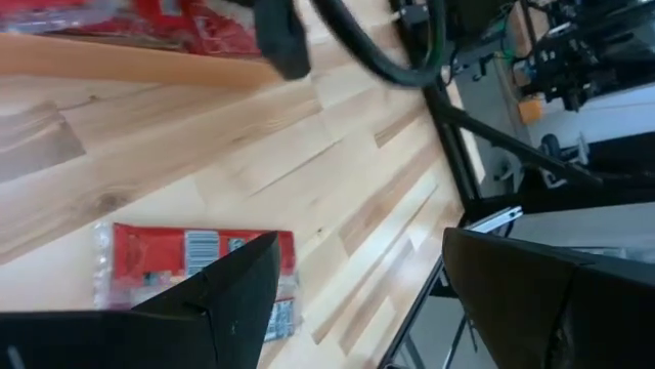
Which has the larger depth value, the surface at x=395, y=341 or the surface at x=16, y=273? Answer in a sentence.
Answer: I think the surface at x=395, y=341.
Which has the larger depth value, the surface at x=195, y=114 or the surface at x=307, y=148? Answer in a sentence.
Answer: I think the surface at x=307, y=148.
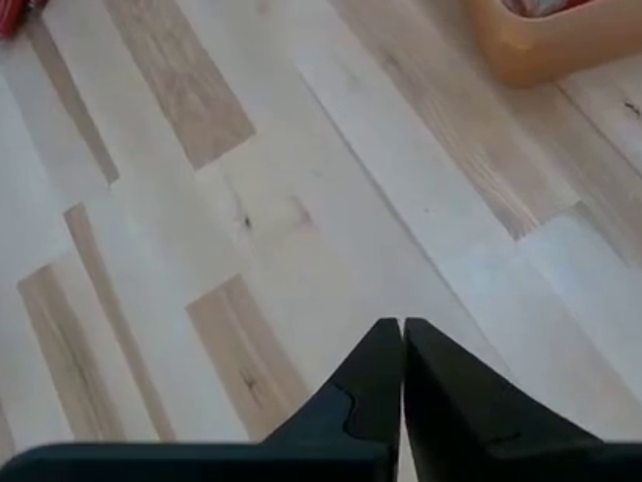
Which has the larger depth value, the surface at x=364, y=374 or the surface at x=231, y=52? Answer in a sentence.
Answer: I think the surface at x=231, y=52.
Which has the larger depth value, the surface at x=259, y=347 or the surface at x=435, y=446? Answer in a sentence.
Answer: I think the surface at x=259, y=347.
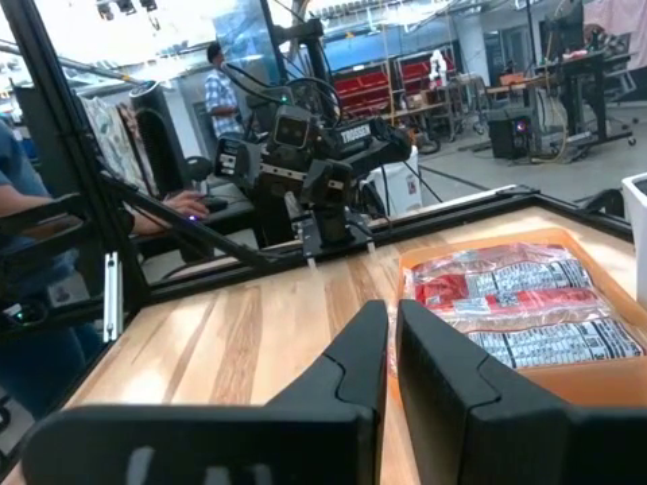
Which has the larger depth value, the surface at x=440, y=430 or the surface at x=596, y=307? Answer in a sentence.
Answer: I think the surface at x=596, y=307.
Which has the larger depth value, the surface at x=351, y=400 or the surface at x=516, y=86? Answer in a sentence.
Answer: I think the surface at x=516, y=86.
